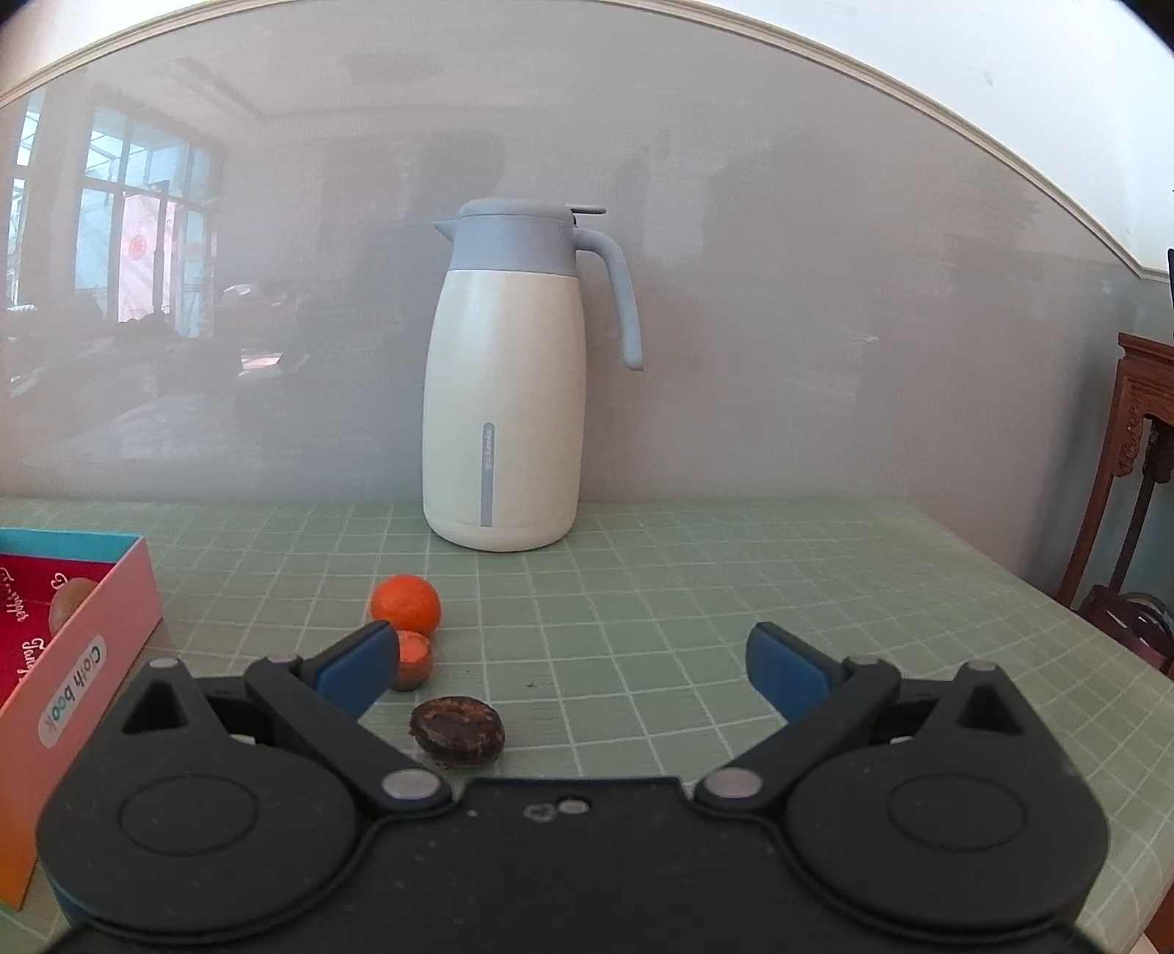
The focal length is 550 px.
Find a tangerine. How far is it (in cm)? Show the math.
Position in the image: (405, 601)
Endpoints: (372, 593), (441, 612)
Apparent span = √((441 − 372)² + (612 − 593)²) = 72 px
Physical span ≈ 4.0 cm
Depth = focal length × physical span ÷ apparent span = 550 × 4.0 ÷ 72 = 30.6 cm
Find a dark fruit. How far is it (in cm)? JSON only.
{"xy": [458, 730], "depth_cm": 20.2}
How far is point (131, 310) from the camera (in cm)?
39.3
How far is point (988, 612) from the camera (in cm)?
35.2
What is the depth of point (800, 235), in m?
0.49
